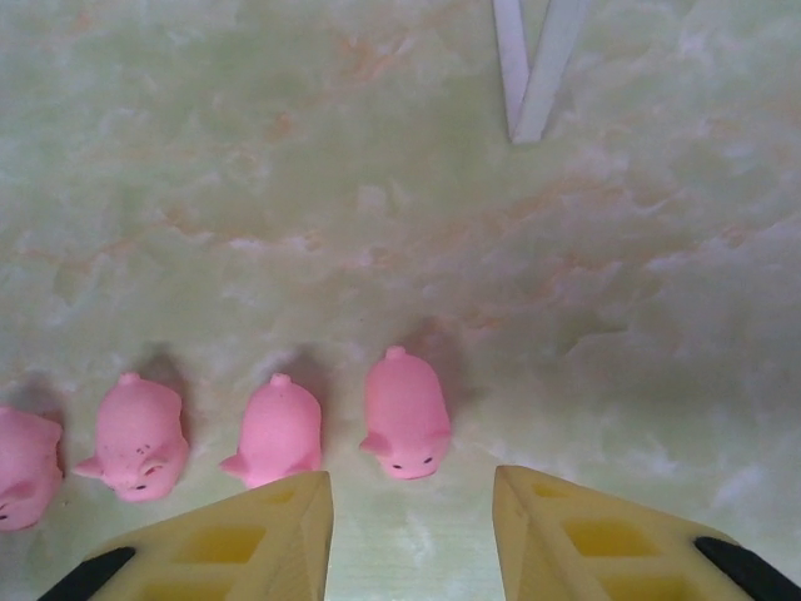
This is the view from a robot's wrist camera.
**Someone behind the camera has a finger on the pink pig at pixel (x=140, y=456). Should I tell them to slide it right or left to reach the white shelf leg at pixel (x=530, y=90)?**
Right.

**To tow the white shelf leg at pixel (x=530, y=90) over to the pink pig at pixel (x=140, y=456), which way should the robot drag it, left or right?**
Left.

